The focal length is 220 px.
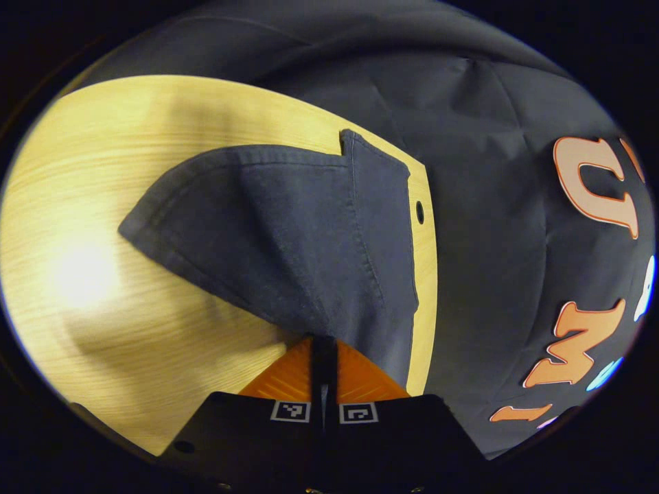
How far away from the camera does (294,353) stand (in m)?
0.118

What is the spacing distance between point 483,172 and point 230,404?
0.710 meters

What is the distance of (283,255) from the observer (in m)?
0.160

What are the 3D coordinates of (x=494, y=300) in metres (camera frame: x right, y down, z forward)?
(0.473, 0.171, 0.480)

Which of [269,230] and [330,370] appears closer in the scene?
[330,370]

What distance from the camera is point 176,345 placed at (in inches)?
4.06

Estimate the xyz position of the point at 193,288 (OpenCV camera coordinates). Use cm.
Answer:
(-8.6, 2.9, 11.8)

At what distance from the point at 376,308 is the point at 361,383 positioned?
0.639ft

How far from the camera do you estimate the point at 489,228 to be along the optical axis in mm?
492

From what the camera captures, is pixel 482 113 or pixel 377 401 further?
pixel 482 113

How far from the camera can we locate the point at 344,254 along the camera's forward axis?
22.4 cm

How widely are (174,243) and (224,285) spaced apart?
0.046 m

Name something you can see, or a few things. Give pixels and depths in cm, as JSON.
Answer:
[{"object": "jeans", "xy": [298, 233], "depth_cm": 17.5}]

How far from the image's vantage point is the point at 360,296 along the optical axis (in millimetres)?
242

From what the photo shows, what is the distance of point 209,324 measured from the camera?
0.123m

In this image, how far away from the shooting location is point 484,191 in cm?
48.9

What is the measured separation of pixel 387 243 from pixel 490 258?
0.415m

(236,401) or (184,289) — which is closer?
(236,401)
